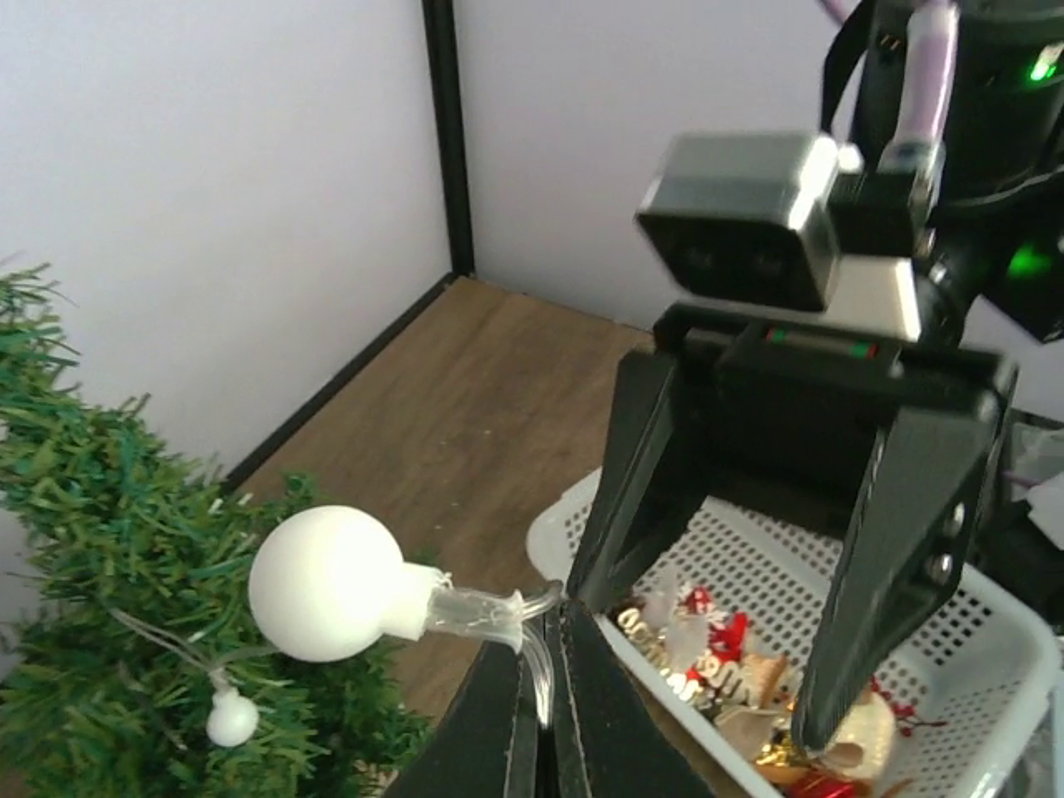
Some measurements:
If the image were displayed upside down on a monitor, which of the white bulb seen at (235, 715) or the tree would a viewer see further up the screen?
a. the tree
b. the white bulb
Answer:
b.
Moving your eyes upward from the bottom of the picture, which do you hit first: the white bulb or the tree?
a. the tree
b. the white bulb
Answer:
b.
